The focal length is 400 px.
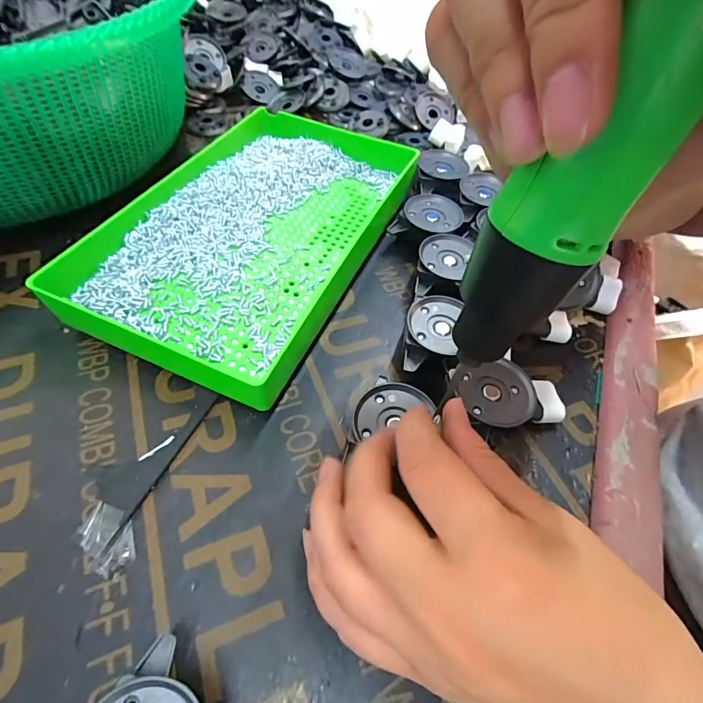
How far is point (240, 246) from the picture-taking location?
27.8cm

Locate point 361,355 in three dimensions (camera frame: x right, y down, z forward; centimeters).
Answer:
(0.6, 0.2, 24.9)

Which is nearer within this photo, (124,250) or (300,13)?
(124,250)

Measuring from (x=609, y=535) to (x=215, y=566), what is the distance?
0.597ft

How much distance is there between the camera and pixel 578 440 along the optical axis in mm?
227

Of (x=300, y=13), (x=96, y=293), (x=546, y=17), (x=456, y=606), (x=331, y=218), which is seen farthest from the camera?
(x=300, y=13)

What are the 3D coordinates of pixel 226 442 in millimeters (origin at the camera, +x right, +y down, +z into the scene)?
(-66, 48, 211)

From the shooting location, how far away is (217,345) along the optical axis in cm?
23.1

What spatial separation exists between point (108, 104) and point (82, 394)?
0.590ft

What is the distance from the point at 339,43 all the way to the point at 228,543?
529 mm

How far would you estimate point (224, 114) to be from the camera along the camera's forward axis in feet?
1.362

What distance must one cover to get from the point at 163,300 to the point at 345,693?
22.0 centimetres

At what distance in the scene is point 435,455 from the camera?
0.136 m

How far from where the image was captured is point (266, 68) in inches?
17.55

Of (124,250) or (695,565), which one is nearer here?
(695,565)

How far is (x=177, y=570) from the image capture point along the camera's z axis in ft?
0.580

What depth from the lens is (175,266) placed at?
263 mm

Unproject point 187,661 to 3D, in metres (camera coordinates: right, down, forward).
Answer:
(-0.064, 0.121, 0.158)

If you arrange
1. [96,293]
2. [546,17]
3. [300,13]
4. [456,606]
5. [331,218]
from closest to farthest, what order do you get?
1. [546,17]
2. [456,606]
3. [96,293]
4. [331,218]
5. [300,13]

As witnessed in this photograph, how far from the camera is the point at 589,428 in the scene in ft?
0.757

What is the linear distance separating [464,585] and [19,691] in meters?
0.172

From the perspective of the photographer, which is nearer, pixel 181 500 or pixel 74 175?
pixel 181 500
